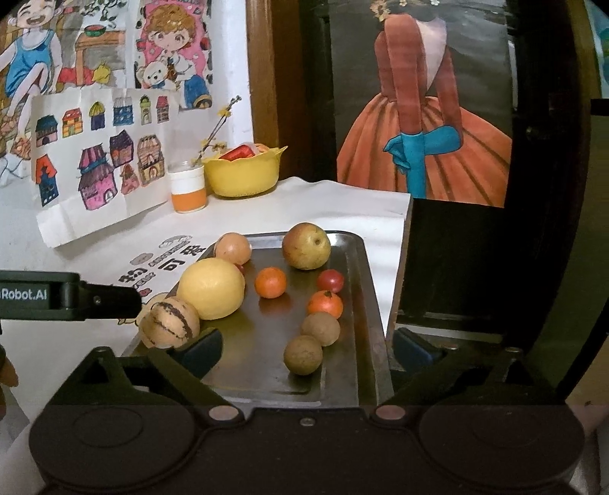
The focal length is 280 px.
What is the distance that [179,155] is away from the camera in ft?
1.93

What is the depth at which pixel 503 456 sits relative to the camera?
0.113 feet

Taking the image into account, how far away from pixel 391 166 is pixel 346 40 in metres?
0.46

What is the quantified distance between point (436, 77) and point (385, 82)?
169 mm

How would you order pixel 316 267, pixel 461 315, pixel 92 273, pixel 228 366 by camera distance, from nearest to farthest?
pixel 228 366
pixel 316 267
pixel 92 273
pixel 461 315

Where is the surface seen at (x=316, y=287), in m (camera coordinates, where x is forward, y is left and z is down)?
(0.296, -0.011, 0.026)

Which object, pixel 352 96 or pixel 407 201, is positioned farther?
pixel 352 96

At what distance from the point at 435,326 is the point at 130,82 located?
4.233ft

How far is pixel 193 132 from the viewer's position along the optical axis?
61.5 cm

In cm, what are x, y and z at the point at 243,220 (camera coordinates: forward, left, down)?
(51.2, 11.6, -7.7)

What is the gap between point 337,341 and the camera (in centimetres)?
21.8

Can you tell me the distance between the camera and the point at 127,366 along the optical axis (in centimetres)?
7.2

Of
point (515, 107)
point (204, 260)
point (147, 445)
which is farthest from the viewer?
point (515, 107)

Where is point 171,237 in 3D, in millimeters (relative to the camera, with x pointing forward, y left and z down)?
(460, 237, -45)

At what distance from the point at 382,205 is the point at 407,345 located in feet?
1.57

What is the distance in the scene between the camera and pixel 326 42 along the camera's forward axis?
731mm

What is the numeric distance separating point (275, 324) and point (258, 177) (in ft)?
1.47

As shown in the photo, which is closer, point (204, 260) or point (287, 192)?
point (204, 260)

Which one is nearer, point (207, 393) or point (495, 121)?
point (207, 393)

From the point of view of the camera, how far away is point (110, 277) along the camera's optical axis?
1.106 feet

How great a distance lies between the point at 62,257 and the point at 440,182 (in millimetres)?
1028

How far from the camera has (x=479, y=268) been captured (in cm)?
93.4

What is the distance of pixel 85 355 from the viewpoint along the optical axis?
0.663ft
